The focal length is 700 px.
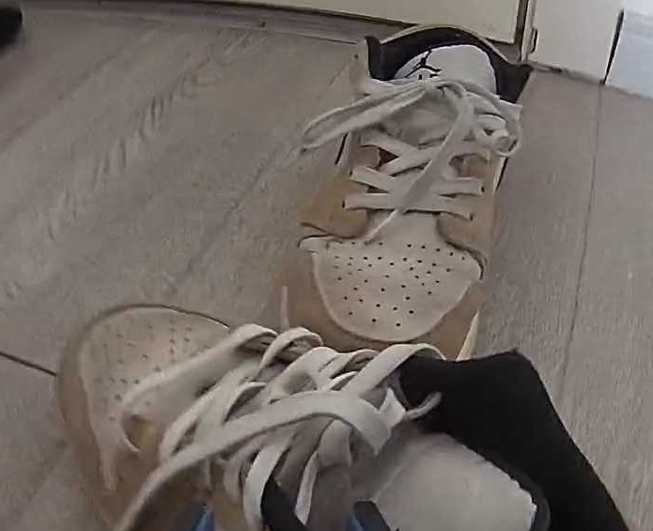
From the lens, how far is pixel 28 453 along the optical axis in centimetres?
27.8

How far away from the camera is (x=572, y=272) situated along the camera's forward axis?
14.36 inches

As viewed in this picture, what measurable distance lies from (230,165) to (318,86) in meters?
0.117

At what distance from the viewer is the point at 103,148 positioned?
451 millimetres

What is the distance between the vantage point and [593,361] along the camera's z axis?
1.044ft

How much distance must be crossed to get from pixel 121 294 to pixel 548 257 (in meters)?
0.230

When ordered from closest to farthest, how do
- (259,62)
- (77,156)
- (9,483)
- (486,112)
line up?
(9,483), (486,112), (77,156), (259,62)

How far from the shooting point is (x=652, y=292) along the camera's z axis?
0.354 meters

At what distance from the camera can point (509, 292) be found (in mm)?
352

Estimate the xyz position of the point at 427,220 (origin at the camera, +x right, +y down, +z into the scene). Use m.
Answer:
(0.044, -0.020, 0.299)

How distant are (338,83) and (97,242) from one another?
227 millimetres

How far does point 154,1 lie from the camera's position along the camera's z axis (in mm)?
615

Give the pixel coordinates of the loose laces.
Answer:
(284, 412)

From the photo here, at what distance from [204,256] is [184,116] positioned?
5.98 inches

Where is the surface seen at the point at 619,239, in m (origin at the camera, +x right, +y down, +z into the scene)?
(0.172, -0.019, 0.385)

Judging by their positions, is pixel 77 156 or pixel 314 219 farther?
pixel 77 156

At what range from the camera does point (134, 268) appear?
364mm

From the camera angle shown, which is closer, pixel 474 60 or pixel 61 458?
pixel 61 458
